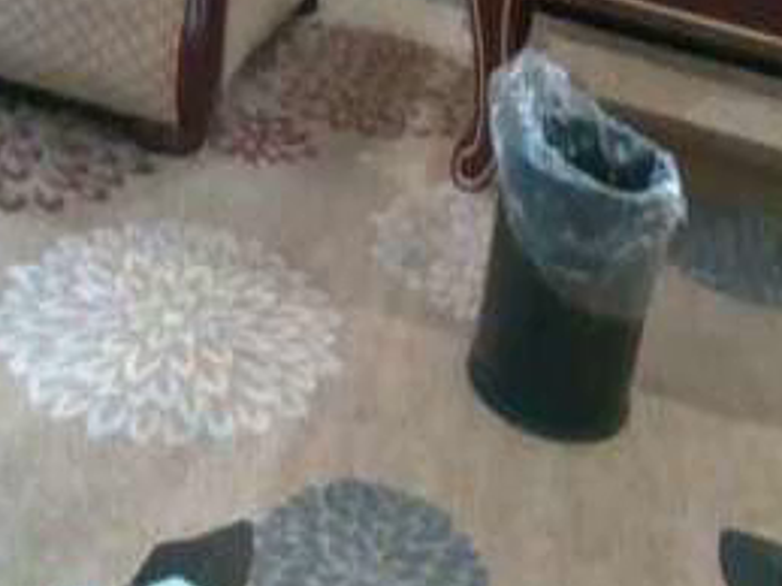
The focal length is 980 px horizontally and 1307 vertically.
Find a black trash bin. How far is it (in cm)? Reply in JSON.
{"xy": [590, 215], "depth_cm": 118.0}
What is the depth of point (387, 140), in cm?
193.1
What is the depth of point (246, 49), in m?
1.94
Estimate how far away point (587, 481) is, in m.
1.21
